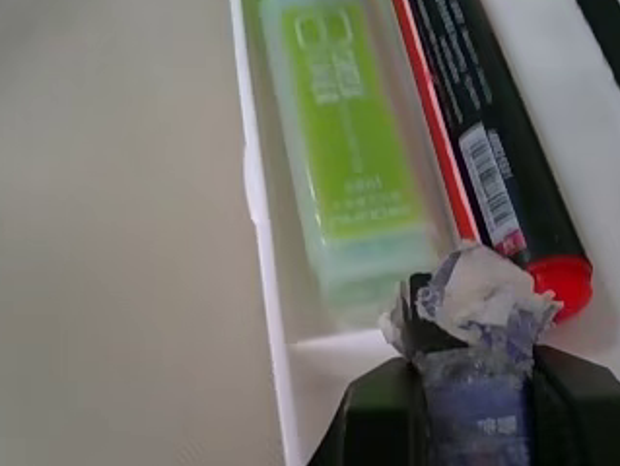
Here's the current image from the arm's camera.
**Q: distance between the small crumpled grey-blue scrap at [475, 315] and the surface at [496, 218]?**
0.056 m

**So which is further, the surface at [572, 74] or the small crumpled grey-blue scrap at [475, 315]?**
The surface at [572, 74]

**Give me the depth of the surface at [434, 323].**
0.090 m

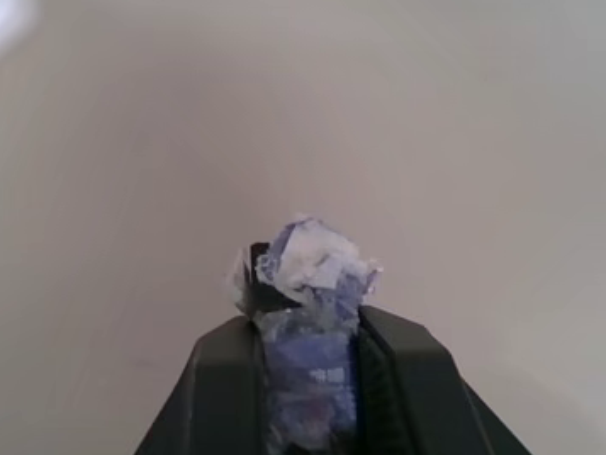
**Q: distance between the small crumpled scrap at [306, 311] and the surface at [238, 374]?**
0.016 m

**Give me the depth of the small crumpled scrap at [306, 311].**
0.085 m

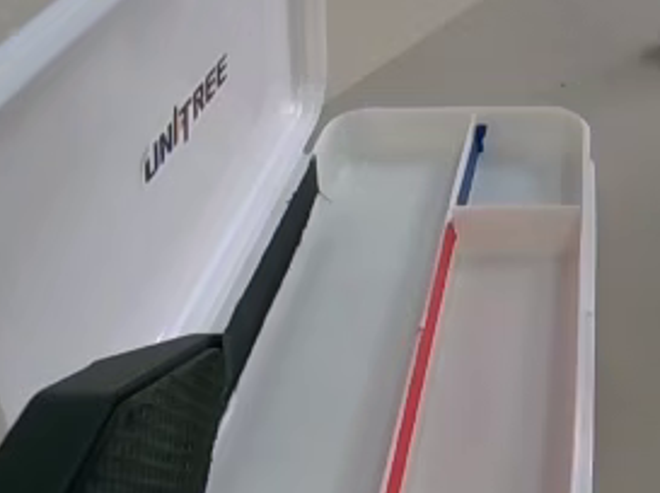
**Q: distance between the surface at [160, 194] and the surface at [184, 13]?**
0.038 m

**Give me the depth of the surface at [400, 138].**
0.313 m

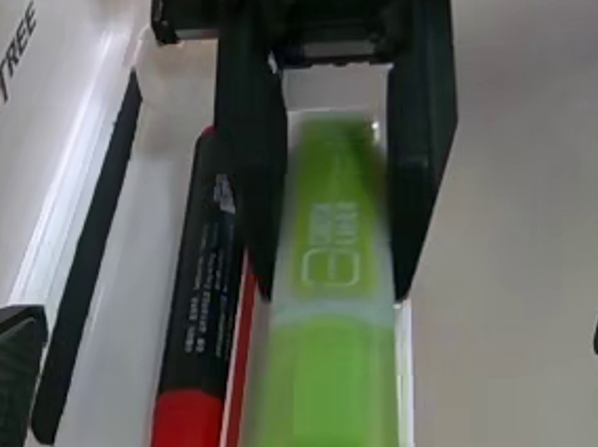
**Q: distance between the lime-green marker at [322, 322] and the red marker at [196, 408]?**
0.037 m

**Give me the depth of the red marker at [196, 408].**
0.180 m

